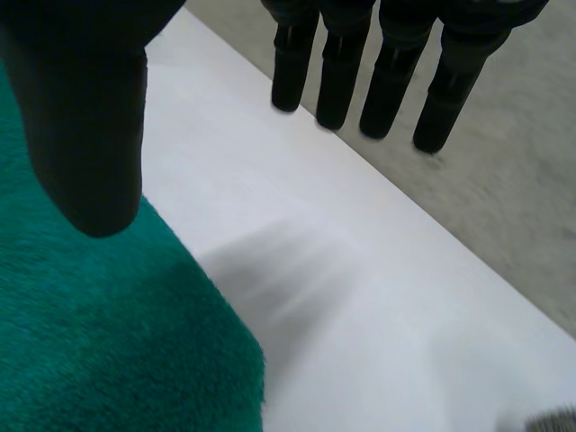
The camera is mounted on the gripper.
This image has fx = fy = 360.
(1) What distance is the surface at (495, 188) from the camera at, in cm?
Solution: 52.2cm
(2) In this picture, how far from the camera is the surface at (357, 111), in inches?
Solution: 24.0in
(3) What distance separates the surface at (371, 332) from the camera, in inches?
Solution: 11.3in
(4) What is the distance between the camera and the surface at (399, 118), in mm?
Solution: 574mm
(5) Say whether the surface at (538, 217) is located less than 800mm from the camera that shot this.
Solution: yes
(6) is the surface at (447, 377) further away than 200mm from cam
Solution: yes
